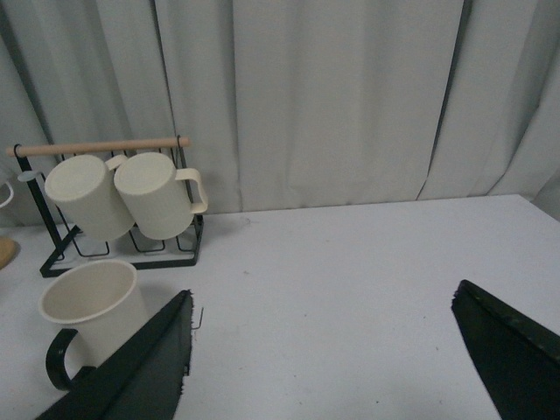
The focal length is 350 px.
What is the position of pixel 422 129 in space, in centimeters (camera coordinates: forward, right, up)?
(56.9, 23.2, 13.8)

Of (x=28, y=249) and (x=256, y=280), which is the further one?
(x=28, y=249)

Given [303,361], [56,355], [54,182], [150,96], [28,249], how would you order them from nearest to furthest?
1. [56,355]
2. [303,361]
3. [54,182]
4. [150,96]
5. [28,249]

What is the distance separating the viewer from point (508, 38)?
0.49 meters

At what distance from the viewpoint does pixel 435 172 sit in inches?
24.63

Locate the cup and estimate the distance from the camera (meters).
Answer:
(88,303), 0.399 meters

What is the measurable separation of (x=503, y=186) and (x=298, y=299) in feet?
1.62

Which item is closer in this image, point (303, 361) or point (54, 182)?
point (303, 361)

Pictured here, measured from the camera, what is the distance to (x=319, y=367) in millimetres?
370

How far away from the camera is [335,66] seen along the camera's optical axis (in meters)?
0.50

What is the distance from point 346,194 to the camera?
0.65m

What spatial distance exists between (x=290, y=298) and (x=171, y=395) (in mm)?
385

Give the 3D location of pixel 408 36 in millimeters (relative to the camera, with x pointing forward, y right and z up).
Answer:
(485, 179, 250)

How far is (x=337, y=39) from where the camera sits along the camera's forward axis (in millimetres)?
482

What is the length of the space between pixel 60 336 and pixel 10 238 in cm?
38.4

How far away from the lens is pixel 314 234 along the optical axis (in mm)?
589

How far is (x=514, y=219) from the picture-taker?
0.62 metres

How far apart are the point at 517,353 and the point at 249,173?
0.54m
